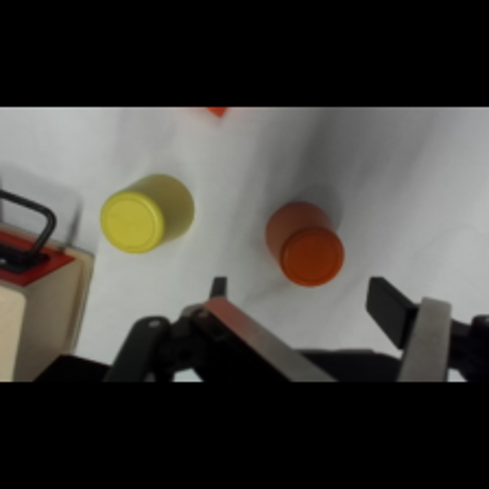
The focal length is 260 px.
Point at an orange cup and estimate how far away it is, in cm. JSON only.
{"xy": [306, 247], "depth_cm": 22.7}
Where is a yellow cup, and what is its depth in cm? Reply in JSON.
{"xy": [156, 210], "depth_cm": 22.9}
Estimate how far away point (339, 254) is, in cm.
22.9
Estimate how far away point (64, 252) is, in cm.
32.0
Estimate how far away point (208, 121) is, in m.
0.281
